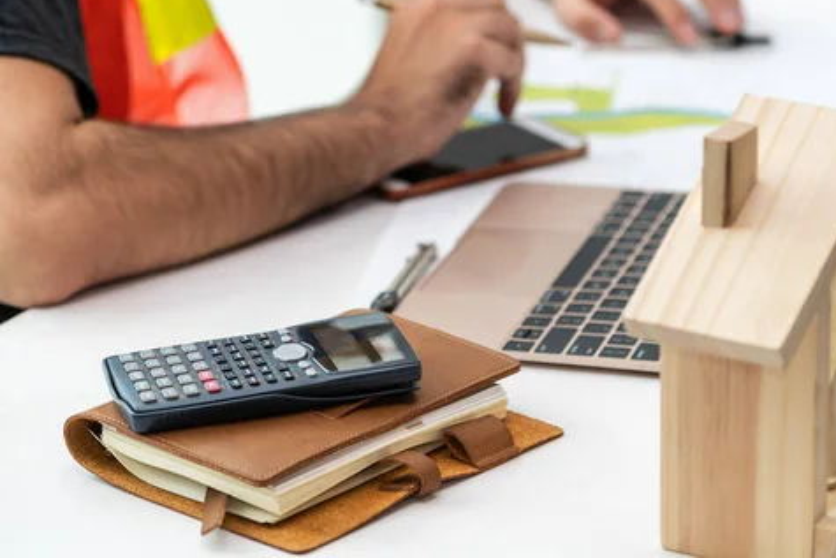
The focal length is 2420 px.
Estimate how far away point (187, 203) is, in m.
1.398
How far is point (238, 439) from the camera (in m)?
1.114
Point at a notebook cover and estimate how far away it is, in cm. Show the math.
Pixel: (312, 518)
Edges: (87, 469), (558, 437)
Span in the image = √((558 - 87)² + (469 - 437)²) = 472 px
True span ≈ 21.9 cm
Depth = focal length × true span / span in the image = 2420 × 21.9 / 472 = 112.3 cm
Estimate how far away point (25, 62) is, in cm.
136.7
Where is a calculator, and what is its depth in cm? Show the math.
Pixel: (264, 372)
Edges: (113, 393), (412, 351)
Span in the image = √((412 - 113)² + (393 - 351)²) = 302 px
True span ≈ 14.3 cm
Depth = focal length × true span / span in the image = 2420 × 14.3 / 302 = 114.6 cm
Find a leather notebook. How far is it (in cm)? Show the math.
Pixel: (330, 435)
Edges: (90, 470), (558, 428)
Span in the image = √((558 - 90)² + (470 - 428)²) = 470 px
True span ≈ 21.9 cm
Depth = focal length × true span / span in the image = 2420 × 21.9 / 470 = 112.8 cm
